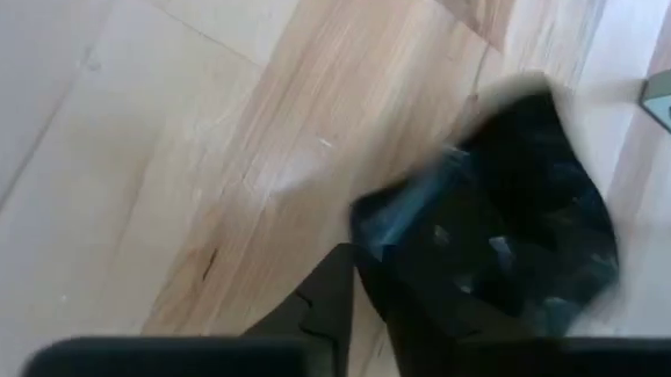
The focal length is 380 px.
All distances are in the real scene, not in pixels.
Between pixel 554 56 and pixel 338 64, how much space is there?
10.2 cm

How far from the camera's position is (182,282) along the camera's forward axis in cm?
10.4

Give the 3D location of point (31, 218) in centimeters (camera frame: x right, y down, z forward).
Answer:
(-7.4, 0.7, 9.0)

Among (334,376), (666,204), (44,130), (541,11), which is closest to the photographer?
(334,376)

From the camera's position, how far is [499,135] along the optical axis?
5.55 inches

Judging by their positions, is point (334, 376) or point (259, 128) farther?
point (259, 128)

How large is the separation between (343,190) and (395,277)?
0.043 metres

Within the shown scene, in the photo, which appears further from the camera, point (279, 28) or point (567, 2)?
point (567, 2)

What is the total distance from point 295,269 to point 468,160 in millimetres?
73

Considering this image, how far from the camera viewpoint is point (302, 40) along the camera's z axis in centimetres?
11.7

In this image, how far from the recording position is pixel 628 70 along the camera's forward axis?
18.2cm

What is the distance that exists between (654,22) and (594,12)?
0.147 ft

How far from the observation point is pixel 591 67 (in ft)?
0.563

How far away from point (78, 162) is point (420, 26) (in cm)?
11.5

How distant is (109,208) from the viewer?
0.097 m

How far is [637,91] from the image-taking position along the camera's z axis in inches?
7.29

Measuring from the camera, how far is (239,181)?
110 mm

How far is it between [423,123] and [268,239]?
0.223 feet

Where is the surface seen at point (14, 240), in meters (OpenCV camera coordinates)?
(-0.077, 0.013, 0.089)

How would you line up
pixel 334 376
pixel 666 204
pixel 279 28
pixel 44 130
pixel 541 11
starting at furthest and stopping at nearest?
pixel 666 204, pixel 541 11, pixel 279 28, pixel 44 130, pixel 334 376

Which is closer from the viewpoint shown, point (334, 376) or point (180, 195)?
point (334, 376)

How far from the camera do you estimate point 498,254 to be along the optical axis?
13.6 centimetres

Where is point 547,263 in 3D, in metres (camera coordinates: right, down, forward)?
(0.081, 0.029, 0.142)
